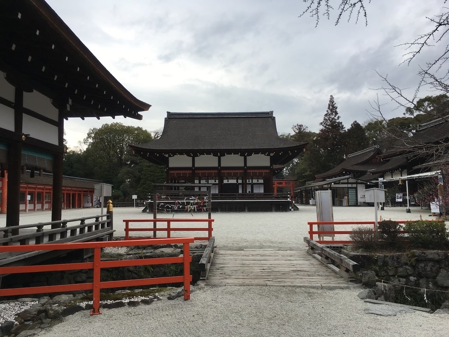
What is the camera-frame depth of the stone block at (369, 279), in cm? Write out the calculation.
Edges: (369, 270), (369, 288)
True span parallel to the image plane ≈ 31.5 cm
Span in the image = 288 - 270 = 18 px
Focal length ≈ 300 px
Depth = focal length · true span / span in the image = 300 · 31.5 / 18 = 525.0 cm
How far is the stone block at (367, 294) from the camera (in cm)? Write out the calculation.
Edges: (357, 295), (375, 295)
True span parallel to the image plane ≈ 29.1 cm
Span in the image = 375 - 357 = 18 px
Depth = focal length · true span / span in the image = 300 · 29.1 / 18 = 485.0 cm
